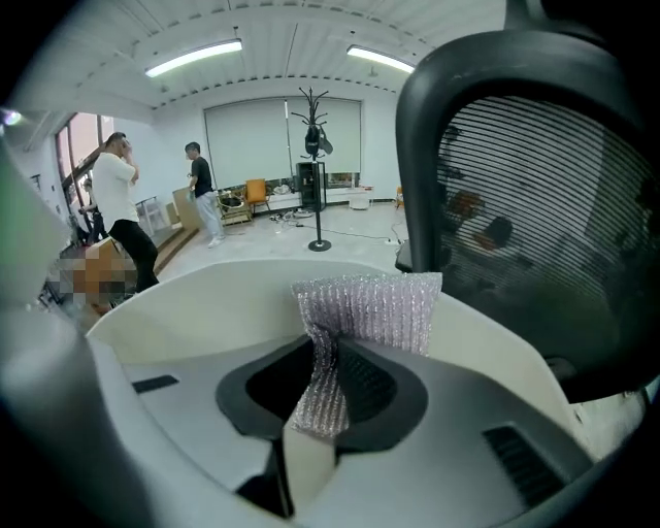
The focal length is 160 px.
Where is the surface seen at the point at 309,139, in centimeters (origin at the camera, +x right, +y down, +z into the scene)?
(-18.0, -113.2, 124.3)

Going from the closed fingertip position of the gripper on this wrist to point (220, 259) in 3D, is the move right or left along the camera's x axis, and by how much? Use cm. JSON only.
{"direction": "left", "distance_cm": 141.9}

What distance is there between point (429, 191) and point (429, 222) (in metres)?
0.026

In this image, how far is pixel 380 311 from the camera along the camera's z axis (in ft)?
0.338

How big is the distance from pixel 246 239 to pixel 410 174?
2.540 meters

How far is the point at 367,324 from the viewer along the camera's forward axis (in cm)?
10.3

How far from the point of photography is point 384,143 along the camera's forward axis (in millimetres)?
3106

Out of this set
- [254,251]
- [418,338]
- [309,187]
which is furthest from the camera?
[309,187]

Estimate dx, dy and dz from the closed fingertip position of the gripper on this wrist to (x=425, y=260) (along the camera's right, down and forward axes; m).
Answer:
(0.102, -0.053, 0.033)

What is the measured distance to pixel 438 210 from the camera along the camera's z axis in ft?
0.345

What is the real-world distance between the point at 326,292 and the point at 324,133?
1719 millimetres

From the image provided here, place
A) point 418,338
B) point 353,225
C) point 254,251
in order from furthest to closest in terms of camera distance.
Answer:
1. point 353,225
2. point 254,251
3. point 418,338

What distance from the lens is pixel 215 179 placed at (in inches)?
106.69

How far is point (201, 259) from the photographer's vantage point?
1.817 meters

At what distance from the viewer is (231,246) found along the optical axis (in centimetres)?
207.8

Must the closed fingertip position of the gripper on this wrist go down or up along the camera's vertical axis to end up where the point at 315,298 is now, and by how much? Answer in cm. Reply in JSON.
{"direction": "up", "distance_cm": 2.7}

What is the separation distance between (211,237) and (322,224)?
2.014 meters

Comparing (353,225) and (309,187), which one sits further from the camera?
(309,187)

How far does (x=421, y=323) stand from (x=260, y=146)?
3.871 metres

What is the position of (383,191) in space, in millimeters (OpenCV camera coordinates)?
(1414, -1808, 3764)

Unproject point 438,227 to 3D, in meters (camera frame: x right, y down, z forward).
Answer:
(0.091, -0.027, 0.113)

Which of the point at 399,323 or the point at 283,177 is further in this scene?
the point at 283,177

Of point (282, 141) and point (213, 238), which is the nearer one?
point (213, 238)

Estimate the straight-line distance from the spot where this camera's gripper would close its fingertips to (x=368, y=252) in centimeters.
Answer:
179.5

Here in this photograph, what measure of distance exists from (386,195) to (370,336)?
440.4 cm

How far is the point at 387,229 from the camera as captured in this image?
238.2 centimetres

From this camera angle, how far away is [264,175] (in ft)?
9.993
